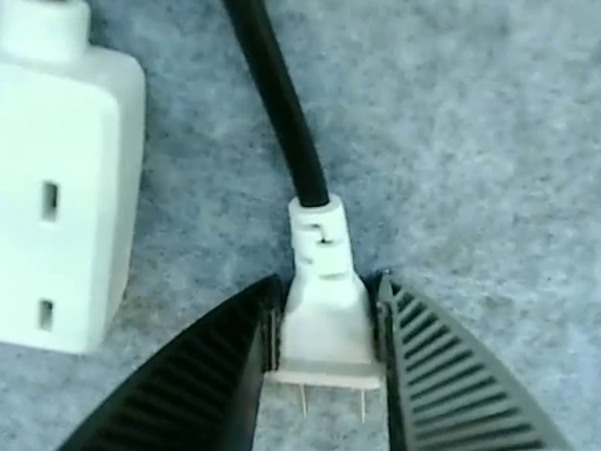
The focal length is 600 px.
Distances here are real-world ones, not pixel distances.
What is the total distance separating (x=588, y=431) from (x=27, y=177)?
0.430ft

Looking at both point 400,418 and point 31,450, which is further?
point 31,450

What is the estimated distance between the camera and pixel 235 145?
103mm

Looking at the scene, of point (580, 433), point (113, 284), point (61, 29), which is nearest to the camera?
point (61, 29)

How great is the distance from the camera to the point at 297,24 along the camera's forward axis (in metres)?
0.089

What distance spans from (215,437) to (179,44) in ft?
0.195

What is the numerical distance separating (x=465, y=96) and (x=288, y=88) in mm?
28

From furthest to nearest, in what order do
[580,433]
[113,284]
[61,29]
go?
1. [580,433]
2. [113,284]
3. [61,29]

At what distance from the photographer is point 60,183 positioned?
0.090 m

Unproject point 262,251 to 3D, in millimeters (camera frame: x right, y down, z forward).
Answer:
(-7, 5, 117)

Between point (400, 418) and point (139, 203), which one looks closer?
point (400, 418)

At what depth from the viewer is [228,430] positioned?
0.302 ft

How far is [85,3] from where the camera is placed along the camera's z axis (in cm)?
8.9

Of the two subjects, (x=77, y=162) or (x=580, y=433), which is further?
(x=580, y=433)

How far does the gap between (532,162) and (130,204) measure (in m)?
0.068

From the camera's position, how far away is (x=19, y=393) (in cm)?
14.8

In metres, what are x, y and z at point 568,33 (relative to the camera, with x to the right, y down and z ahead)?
(0.039, -0.028, 0.085)

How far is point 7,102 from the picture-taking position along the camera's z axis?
8.4cm

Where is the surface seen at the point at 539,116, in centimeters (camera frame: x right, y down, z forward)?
(3.8, -1.7, 9.3)

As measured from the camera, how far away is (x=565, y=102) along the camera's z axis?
9.1 cm

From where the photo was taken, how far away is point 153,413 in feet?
0.304

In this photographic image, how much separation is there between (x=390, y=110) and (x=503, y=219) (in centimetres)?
3.0

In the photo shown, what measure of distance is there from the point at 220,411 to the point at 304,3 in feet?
0.207
